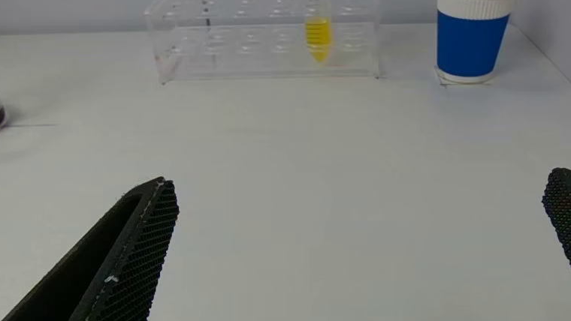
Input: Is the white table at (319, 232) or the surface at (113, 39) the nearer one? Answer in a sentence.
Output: Between the white table at (319, 232) and the surface at (113, 39), the one that comes first in depth is the white table at (319, 232).
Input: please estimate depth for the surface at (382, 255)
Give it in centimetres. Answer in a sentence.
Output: Measured from the camera, the surface at (382, 255) is 29.5 cm away.
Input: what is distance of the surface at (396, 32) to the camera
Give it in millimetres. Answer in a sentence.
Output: The surface at (396, 32) appears at a camera distance of 635 mm.
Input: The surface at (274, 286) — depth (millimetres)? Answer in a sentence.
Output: The surface at (274, 286) lies at roughly 280 mm from the camera.
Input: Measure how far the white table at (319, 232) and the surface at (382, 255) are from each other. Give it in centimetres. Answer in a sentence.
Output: The 3D distance between the white table at (319, 232) and the surface at (382, 255) comes to 4.5 cm.
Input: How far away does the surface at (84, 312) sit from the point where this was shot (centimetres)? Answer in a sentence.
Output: From the viewpoint of this photo, the surface at (84, 312) is 8.0 cm away.
